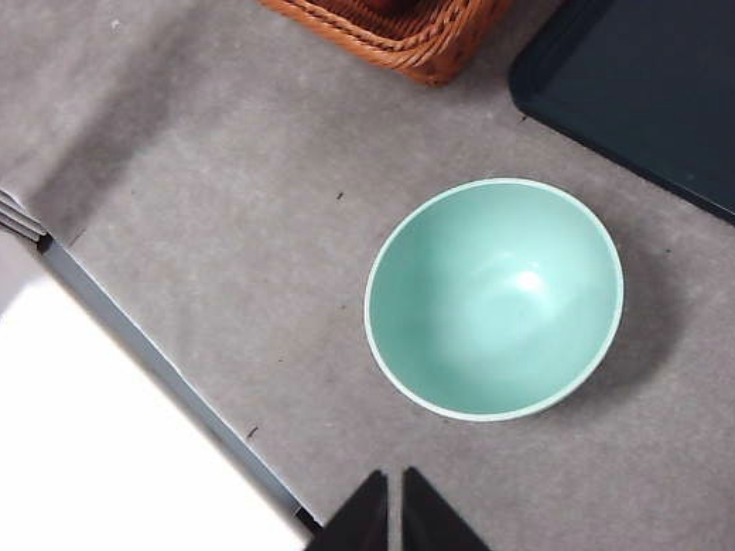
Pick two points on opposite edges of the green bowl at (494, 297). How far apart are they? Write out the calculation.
Actual span ≈ 11.7 cm
Edge pixels: (365, 299), (622, 299)
Span in pixels = 622 − 365 = 257 px
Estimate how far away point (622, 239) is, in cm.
33.9
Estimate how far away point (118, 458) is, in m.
0.397
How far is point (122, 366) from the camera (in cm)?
41.9
